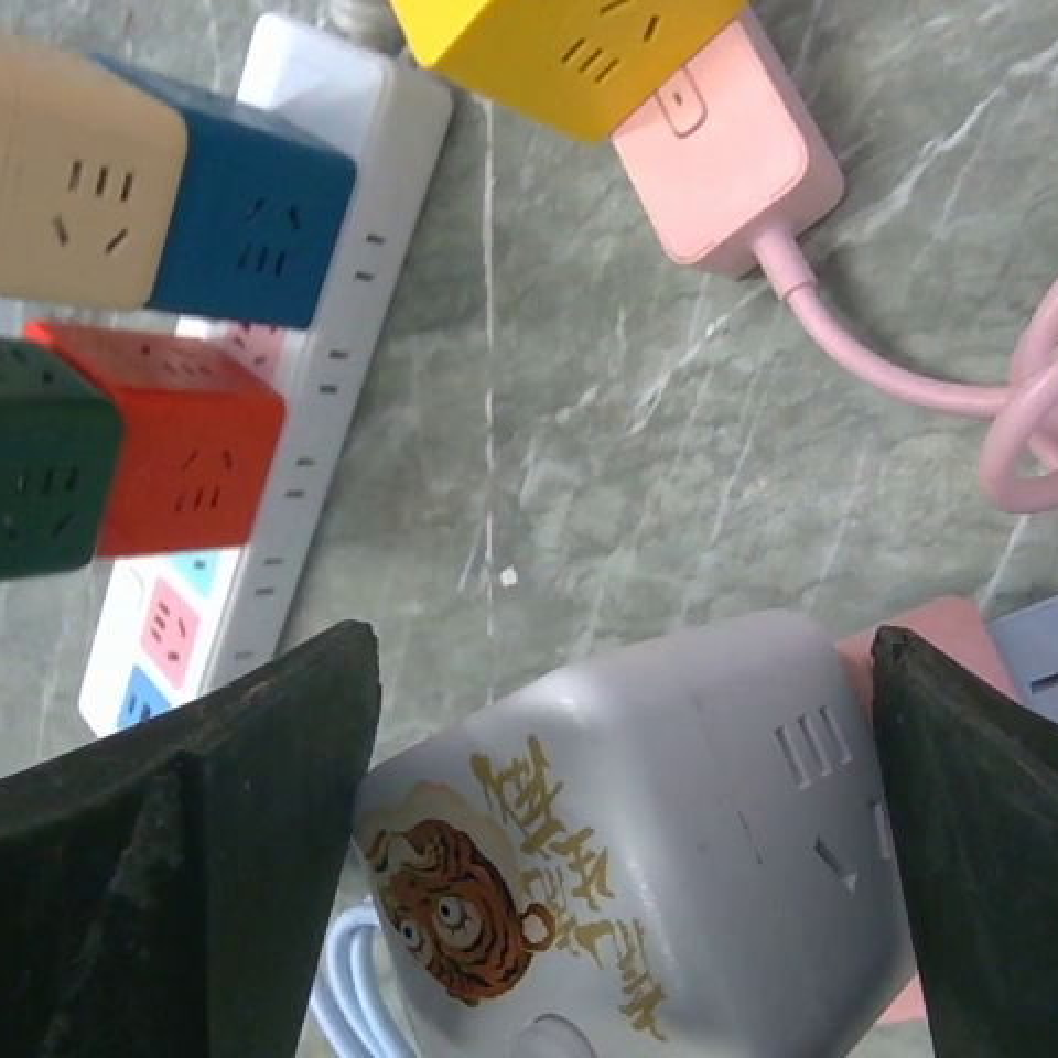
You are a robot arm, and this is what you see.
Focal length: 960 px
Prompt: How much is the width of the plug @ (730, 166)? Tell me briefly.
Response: Something like 1.8 in.

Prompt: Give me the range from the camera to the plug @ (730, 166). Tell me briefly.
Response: 9.1 in.

